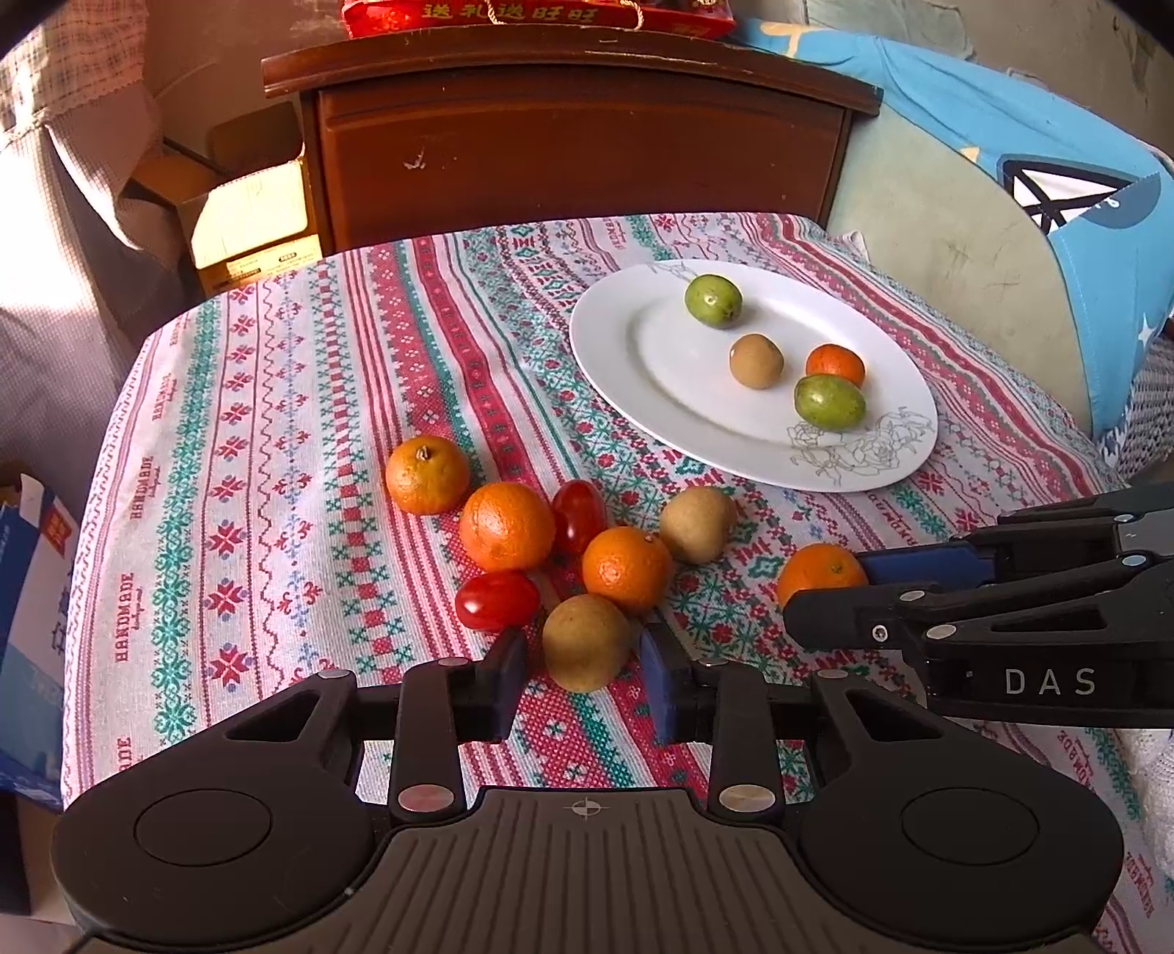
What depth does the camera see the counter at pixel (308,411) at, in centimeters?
23.7 centimeters
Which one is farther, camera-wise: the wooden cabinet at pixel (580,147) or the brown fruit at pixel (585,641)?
The wooden cabinet
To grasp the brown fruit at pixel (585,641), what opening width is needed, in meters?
0.027 meters
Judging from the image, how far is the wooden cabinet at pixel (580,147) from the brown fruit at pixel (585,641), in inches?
13.7 inches
